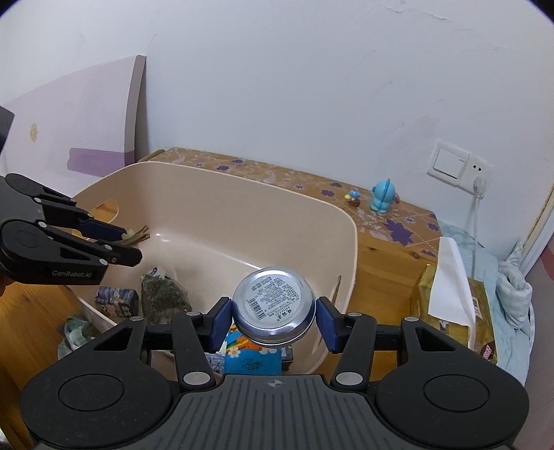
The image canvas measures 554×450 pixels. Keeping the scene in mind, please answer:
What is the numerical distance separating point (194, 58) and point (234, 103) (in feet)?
0.572

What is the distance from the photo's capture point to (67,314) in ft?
0.783

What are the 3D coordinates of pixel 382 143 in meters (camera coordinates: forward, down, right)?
(0.514, -0.223, 0.238)

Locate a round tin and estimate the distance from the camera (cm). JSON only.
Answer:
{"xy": [273, 306], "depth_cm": 12.5}

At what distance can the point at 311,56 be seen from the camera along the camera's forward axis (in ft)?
1.468

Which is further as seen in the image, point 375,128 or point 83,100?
point 83,100

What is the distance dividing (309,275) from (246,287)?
0.186 m

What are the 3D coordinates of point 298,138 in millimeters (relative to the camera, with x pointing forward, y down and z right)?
(574, -246, 53)

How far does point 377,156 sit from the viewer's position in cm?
53.6

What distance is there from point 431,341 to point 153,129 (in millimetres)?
830

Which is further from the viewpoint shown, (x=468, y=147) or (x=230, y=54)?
(x=230, y=54)

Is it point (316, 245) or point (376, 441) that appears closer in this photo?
point (376, 441)

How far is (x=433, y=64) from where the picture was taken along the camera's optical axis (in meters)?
0.367

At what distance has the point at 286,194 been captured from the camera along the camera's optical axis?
0.902ft

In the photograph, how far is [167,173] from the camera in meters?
0.312

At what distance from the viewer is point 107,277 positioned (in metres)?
0.293

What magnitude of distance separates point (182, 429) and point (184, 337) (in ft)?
0.133

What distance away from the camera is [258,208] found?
29.5 cm
